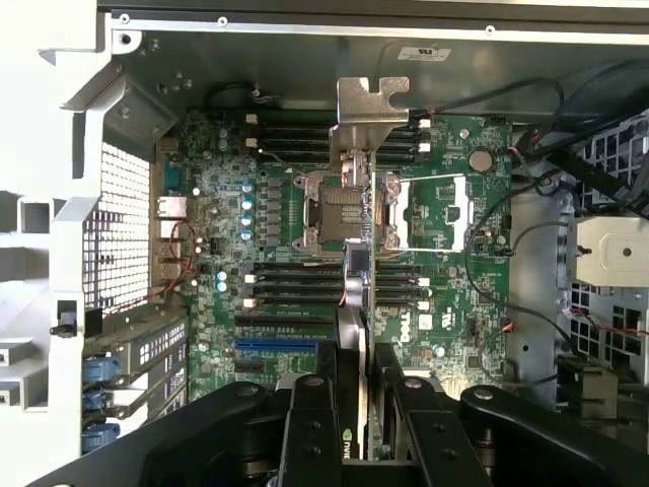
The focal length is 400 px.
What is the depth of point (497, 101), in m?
0.316
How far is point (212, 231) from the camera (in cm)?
35.0
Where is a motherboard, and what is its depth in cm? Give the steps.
Position in the image: (258, 192)
Endpoints: (155, 254), (496, 254)
Size in the image = 496 - 155 = 341 px
Physical size ≈ 29.1 cm
Depth = focal length * physical size / size in the image = 400 * 29.1 / 341 = 34.1 cm
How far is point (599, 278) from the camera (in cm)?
27.3
